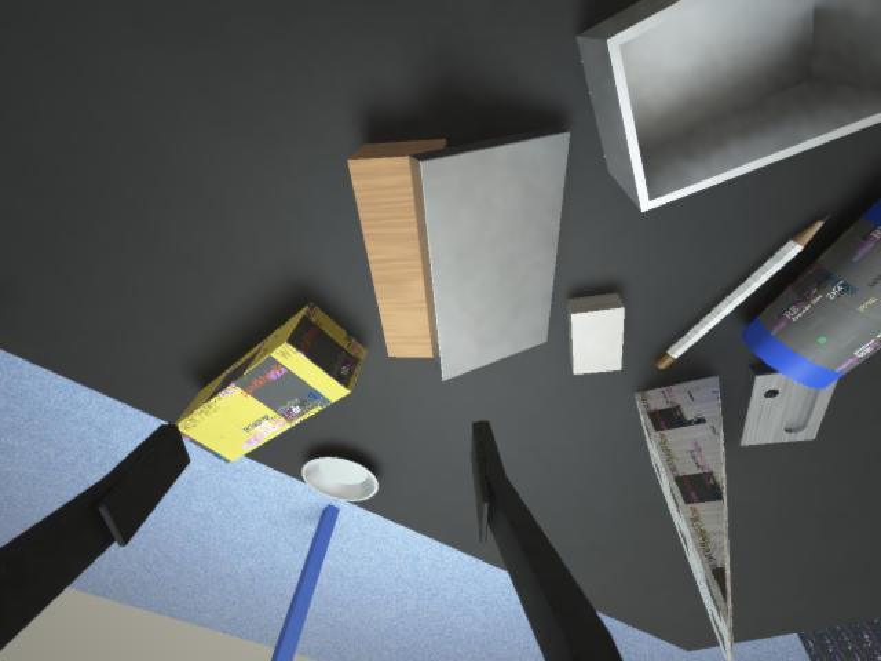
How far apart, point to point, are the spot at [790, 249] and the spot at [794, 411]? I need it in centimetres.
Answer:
15.7
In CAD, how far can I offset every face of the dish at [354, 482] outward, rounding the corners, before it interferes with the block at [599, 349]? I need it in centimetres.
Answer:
24.2
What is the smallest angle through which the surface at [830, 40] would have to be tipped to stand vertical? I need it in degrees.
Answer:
0
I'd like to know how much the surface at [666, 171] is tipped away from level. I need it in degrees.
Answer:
90
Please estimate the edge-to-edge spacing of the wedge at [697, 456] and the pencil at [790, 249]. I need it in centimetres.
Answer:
2.8
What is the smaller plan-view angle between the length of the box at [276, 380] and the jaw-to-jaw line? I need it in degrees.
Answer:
40
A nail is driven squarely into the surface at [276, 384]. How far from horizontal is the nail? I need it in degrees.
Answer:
90
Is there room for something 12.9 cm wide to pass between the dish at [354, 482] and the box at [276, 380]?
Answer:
Nope
